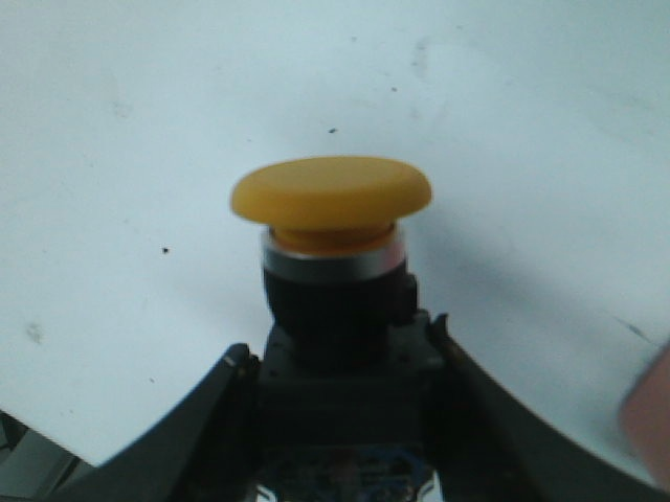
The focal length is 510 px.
[request] i need the depth for the spot at column 199, row 225
Measure in mm. A rough figure will do. Format: JSON
[reply] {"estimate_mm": 235}
[request] What is the Euclidean distance between the spot at column 199, row 225 and the spot at column 594, row 153, in mm? A rough figure will do. Format: JSON
[reply] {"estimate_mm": 173}
[request] Taking depth into account, what's the distance between the spot at column 116, row 55 and the spot at column 605, row 81, in mm? A rough figure will do. Format: JSON
[reply] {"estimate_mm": 205}
[request] I want to know how far the spot at column 605, row 81 is from the camera. Measure in mm. A rough figure will do. Format: JSON
[reply] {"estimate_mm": 211}
[request] What's the depth to the spot at column 259, row 427, in mm? A rough figure will do. Format: JSON
[reply] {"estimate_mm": 97}
[request] What is the true 3D distance from the spot at column 327, row 74 to the spot at column 517, row 39, in mm? A rough figure will do. Format: JSON
[reply] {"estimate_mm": 79}
